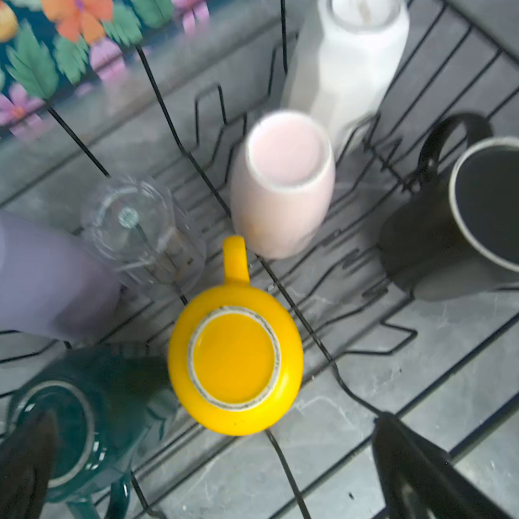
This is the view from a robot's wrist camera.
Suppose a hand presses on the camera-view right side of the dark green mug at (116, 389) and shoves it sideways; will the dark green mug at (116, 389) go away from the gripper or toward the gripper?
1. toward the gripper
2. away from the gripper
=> 2
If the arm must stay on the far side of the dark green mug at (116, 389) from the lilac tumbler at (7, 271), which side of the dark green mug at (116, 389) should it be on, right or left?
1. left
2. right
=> 2
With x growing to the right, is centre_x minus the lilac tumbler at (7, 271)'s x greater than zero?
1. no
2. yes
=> 2
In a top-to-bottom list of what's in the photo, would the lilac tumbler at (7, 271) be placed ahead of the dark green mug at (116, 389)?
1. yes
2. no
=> 1
